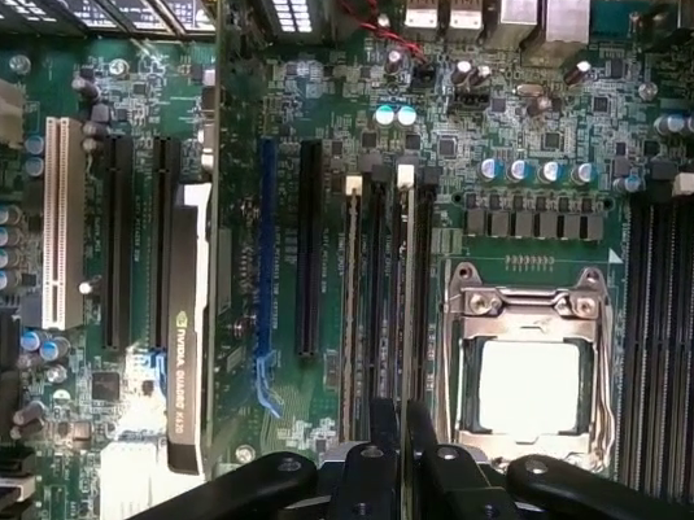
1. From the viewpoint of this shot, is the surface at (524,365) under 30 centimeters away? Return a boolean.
True
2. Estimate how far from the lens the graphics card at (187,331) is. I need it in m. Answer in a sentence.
Along the camera's viewing axis, the graphics card at (187,331) is 0.153 meters out.
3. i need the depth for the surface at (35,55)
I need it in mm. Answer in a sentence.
Measured from the camera, the surface at (35,55) is 219 millimeters away.
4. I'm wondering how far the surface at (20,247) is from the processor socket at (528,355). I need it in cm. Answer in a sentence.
The distance of the processor socket at (528,355) from the surface at (20,247) is about 22.2 centimeters.
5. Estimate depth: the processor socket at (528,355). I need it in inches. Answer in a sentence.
From where the picture was taken, the processor socket at (528,355) is about 8.5 inches away.
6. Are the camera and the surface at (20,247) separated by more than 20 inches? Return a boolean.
False
